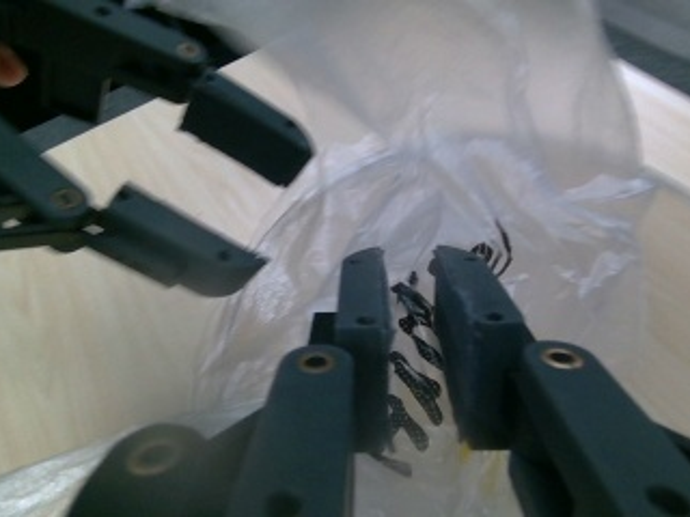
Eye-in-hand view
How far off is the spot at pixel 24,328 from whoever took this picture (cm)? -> The depth is 34.3 centimetres.
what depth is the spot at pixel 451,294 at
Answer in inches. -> The spot at pixel 451,294 sits about 3.6 inches away.
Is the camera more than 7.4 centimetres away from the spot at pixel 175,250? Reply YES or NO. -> YES
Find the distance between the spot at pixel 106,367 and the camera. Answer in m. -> 0.317 metres from the camera.
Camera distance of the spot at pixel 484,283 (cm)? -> Roughly 9.1 centimetres.
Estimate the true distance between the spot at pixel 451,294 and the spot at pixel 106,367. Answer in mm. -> About 295 millimetres, straight-line.
